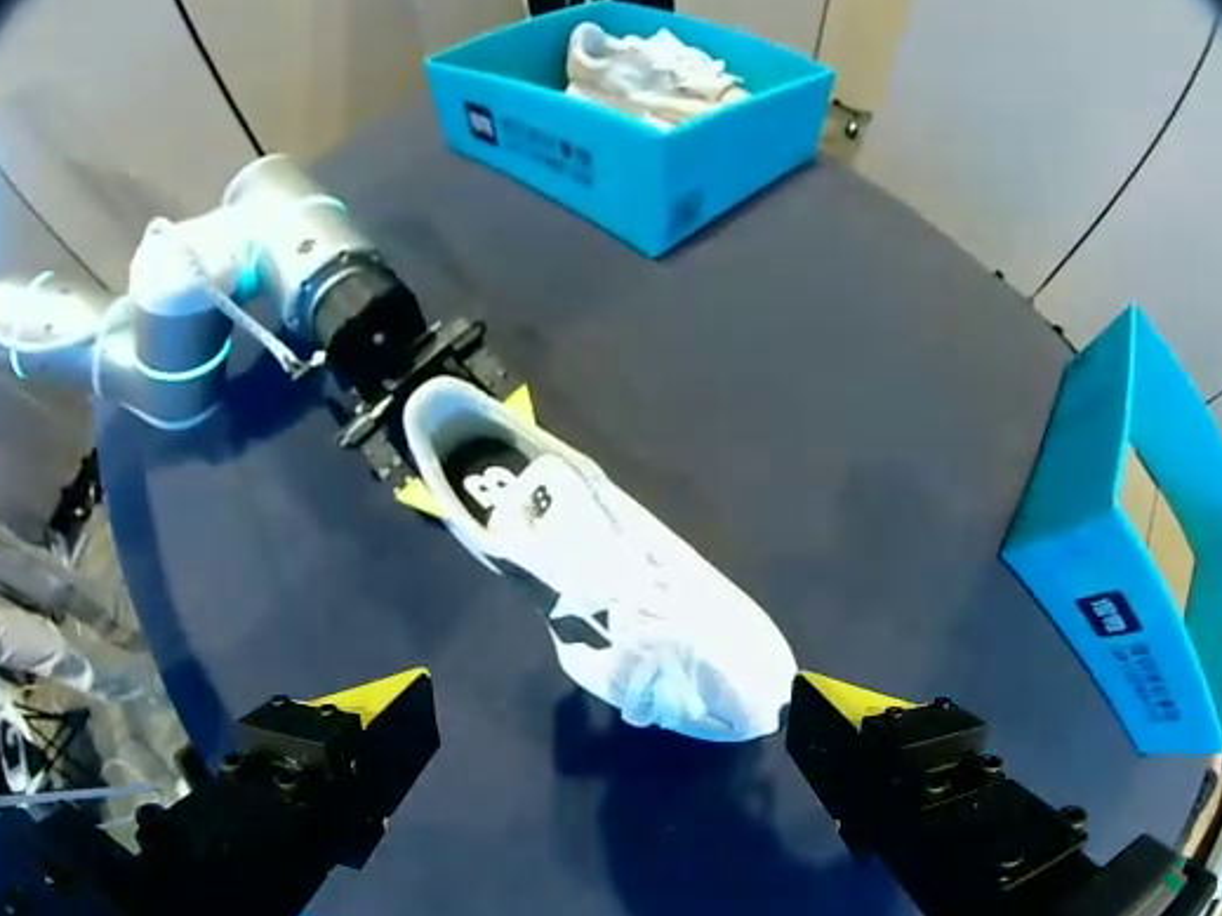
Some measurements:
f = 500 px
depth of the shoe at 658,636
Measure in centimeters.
I'd estimate 24.3 cm.

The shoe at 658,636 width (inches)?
I'd put it at 3.1 in.

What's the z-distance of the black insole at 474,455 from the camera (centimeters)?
Around 32.4 cm.

